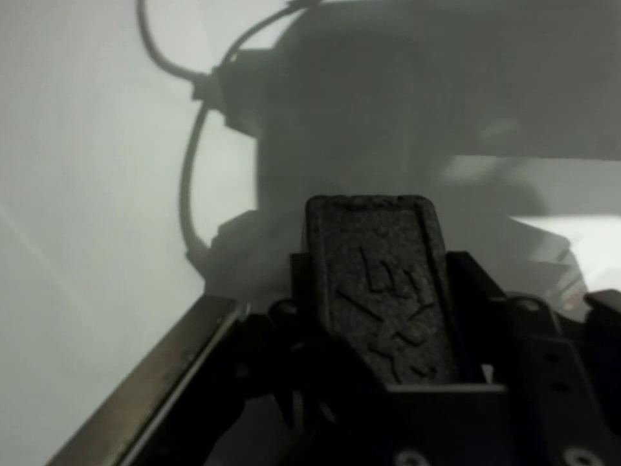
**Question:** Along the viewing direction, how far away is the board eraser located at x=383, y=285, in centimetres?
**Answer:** Depth: 15.8 cm.

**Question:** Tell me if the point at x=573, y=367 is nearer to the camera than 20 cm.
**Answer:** yes

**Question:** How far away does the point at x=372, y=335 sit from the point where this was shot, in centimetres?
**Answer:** The depth is 14.9 cm.

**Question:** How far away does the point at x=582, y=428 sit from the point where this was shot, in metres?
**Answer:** Looks like 0.077 m.

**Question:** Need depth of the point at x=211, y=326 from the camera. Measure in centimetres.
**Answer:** The depth is 11.1 cm.

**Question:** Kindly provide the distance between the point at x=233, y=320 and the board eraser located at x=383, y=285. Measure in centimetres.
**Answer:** Around 6.0 cm.

